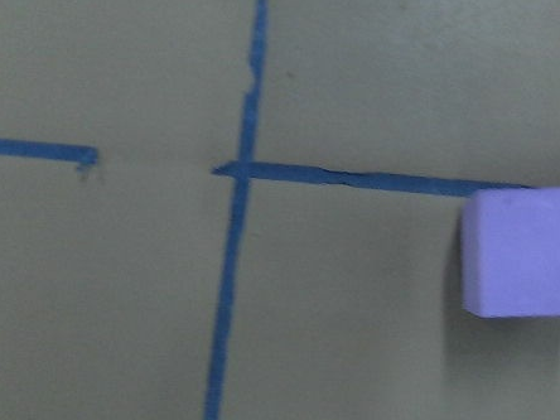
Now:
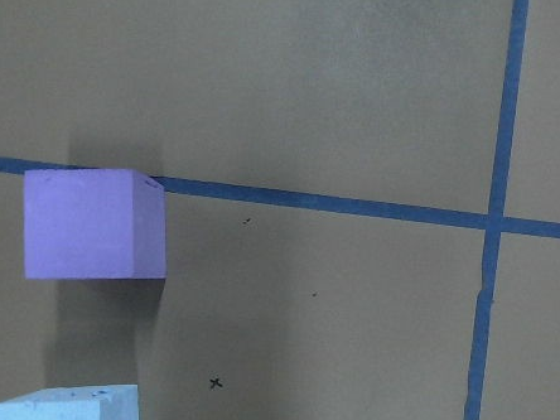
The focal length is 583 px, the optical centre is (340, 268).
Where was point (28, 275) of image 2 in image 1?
[485, 314]
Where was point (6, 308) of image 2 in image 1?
[387, 344]
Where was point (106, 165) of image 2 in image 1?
[497, 179]
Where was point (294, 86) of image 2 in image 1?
out of view
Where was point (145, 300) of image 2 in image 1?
[546, 335]
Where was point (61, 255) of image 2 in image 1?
[526, 290]
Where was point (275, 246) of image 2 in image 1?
out of view
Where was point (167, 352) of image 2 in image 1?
out of view
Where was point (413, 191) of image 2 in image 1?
out of view
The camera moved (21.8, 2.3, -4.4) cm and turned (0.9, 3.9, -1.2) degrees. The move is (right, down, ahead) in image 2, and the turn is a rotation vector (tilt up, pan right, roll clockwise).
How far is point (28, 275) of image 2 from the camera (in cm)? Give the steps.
In image 1: (485, 314)
Lens distortion: small
Corrected for the turn = (485, 314) rotated by (-0.9, -3.9, 1.2) degrees = (443, 325)
Parallax in x = 443 - 28 = 415 px
Pixels from centre = 443 - 340 = 103 px
Depth = (focal length * move right - pixels from centre * move ahead) / parallax = (583 * 21.8 - 103 * (-4.4)) / 415 = (12709.4 - (-453.2)) / 415 = 13162.6 / 415 = 31.7 cm
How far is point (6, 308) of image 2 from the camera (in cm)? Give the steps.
In image 1: (387, 344)
Lens distortion: small
Corrected for the turn = (387, 344) rotated by (-0.9, -3.9, 1.2) degrees = (346, 354)
Parallax in x = 346 - 6 = 340 px
Pixels from centre = 346 - 340 = 6 px
Depth = (focal length * move right - pixels from centre * move ahead) / parallax = (583 * 21.8 - 6 * (-4.4)) / 340 = (12709.4 - (-26.4)) / 340 = 12735.8 / 340 = 37.5 cm
